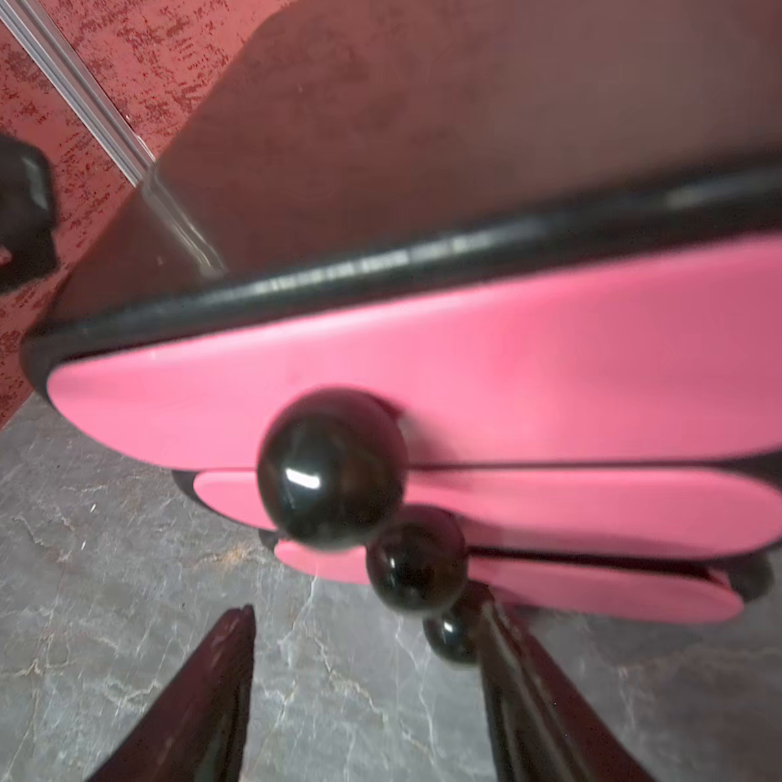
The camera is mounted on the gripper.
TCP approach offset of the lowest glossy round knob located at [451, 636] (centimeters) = 4.4
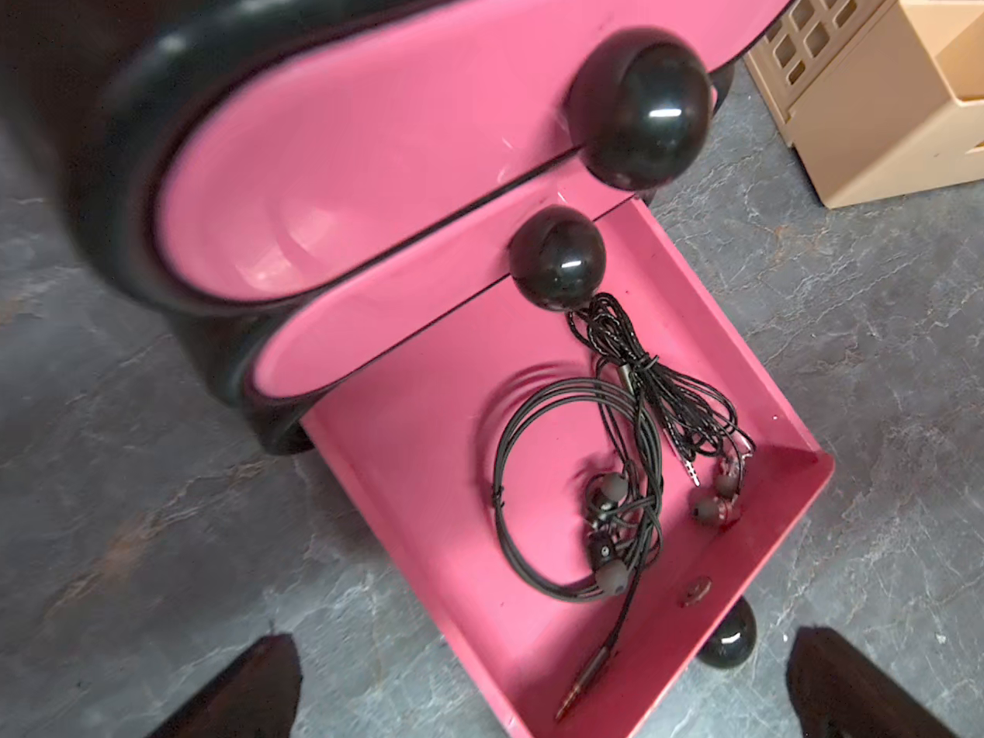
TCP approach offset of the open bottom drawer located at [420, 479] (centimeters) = 10.5
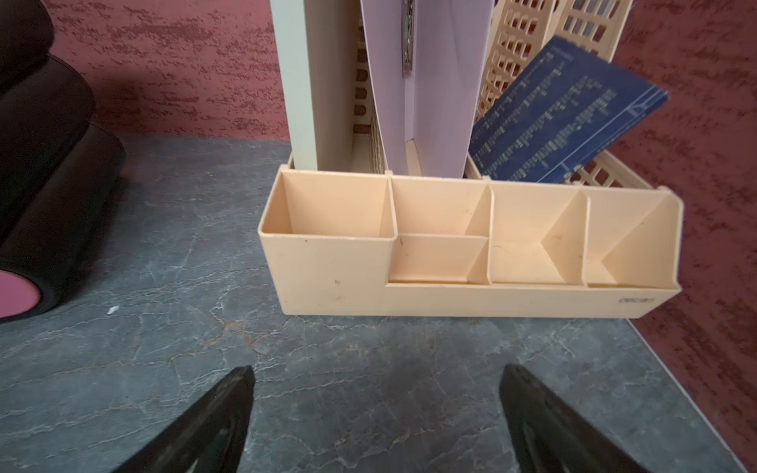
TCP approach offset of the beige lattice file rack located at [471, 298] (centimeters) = 10.5
